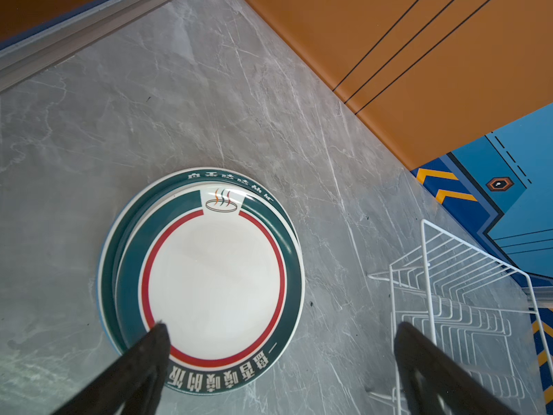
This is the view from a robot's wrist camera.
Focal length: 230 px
what depth is pixel (208,192) at
Tell me briefly.
Its depth is about 26.1 centimeters.
Nearer to camera: pixel (436,125), or pixel (21,295)? Tell me briefly.
Pixel (21,295), it seems.
Answer this for the image: pixel (84,89) closer to the camera than pixel (515,204)?
yes
Figure out the depth difference between pixel (111,36) and the closer pixel (51,322)
Tell me briefly.
by 9.2 centimeters
